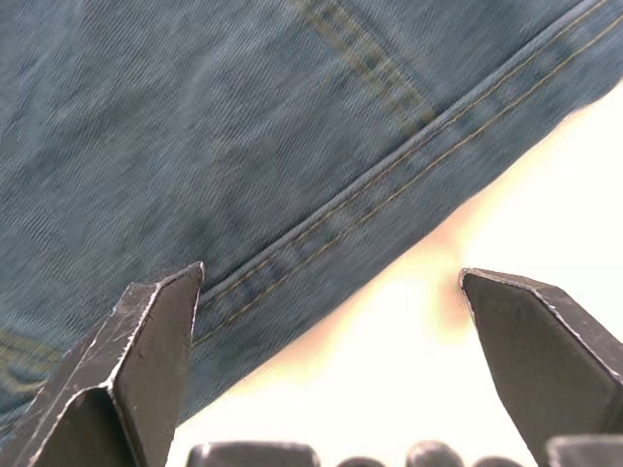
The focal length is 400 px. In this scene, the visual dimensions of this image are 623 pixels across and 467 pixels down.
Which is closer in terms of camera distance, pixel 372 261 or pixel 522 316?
pixel 522 316

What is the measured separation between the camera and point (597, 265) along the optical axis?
106 mm

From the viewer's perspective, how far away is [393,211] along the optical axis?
108 millimetres

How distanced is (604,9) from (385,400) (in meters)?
0.120

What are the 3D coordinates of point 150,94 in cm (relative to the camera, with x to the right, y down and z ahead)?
(-4.7, -4.0, 11.4)

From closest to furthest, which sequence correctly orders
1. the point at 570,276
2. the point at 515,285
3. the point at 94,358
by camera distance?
the point at 94,358
the point at 515,285
the point at 570,276

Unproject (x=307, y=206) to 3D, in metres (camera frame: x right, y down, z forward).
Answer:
(-0.001, -0.007, 0.111)

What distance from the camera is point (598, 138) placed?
0.110 metres

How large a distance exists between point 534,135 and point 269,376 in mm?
100

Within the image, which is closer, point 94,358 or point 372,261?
point 94,358

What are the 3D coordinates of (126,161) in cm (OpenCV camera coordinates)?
(-5.3, -2.1, 11.4)

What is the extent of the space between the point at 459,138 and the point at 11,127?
0.431 ft

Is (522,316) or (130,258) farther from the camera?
(130,258)

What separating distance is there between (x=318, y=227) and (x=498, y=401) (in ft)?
0.219

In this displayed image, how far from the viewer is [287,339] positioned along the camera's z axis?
0.111 meters

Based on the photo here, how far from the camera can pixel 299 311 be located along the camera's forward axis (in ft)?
0.362

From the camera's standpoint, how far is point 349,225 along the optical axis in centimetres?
10.9

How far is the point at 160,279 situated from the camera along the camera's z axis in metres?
0.084

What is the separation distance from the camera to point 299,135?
0.360ft

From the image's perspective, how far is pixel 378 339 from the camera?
0.111 meters

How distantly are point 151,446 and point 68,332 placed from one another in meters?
0.065

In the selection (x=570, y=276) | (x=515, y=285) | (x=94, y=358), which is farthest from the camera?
(x=570, y=276)
